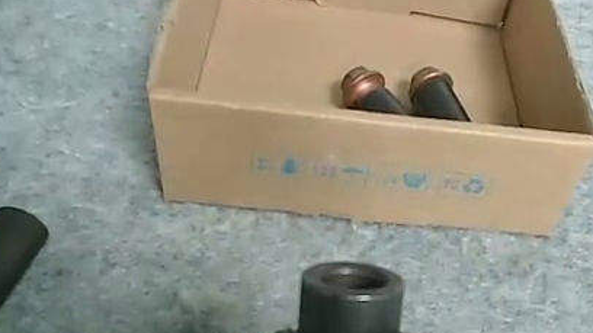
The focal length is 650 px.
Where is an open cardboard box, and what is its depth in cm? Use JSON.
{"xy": [362, 176], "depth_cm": 23.1}
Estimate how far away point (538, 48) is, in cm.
29.1
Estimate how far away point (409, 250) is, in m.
0.24
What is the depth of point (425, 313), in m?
0.23
